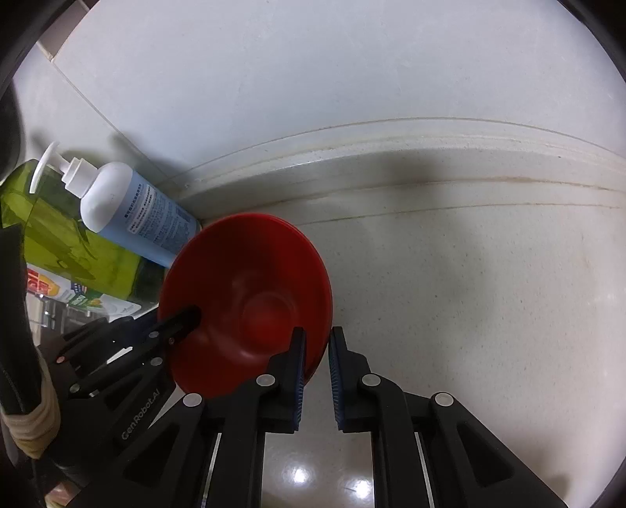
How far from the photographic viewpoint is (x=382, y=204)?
0.197m

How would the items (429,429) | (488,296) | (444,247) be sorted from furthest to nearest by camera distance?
(444,247)
(488,296)
(429,429)

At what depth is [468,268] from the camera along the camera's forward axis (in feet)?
0.528

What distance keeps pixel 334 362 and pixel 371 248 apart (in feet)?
0.377

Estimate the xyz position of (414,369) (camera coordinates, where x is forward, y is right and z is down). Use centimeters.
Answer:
(14.8, 6.8, 7.1)

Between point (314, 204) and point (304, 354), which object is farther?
point (314, 204)

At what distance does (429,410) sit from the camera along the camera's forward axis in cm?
6.4

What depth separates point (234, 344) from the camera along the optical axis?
0.165 m

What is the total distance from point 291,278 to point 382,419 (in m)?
0.116

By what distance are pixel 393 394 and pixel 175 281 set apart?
0.496 feet

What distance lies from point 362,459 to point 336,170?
0.227m

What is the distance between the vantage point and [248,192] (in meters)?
0.209

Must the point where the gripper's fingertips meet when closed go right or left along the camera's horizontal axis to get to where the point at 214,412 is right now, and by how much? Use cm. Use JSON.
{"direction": "left", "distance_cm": 3.5}

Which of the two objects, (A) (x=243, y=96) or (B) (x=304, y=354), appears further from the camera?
(A) (x=243, y=96)

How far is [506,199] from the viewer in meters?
0.168

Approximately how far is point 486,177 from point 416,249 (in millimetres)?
111

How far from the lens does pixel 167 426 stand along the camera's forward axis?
0.051m

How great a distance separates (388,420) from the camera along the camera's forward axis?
5.8 cm

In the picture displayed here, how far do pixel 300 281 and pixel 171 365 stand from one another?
101 mm

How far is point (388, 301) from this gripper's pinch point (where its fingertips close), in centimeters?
6.6

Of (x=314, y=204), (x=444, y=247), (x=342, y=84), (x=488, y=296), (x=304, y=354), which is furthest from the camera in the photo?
(x=314, y=204)

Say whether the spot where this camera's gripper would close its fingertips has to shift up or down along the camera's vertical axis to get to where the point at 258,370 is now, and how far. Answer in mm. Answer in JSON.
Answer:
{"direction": "down", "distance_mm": 35}

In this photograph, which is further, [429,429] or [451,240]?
[451,240]

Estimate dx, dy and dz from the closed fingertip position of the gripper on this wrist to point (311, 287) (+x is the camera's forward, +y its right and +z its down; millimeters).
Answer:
(13, -4, -25)

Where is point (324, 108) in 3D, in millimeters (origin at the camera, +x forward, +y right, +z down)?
(143, 5, -112)

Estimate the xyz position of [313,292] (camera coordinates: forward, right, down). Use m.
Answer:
(0.140, -0.002, 0.014)

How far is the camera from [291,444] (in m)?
0.146
